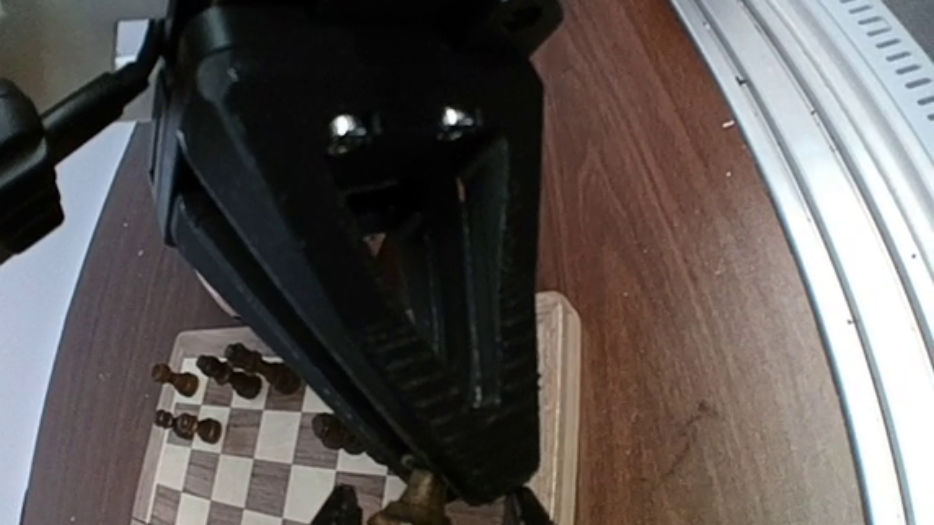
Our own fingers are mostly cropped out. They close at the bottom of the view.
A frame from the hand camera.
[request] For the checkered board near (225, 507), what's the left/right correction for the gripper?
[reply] Left 118 mm.
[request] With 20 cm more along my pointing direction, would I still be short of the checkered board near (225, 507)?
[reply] No.
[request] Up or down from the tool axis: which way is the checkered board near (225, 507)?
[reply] Down.
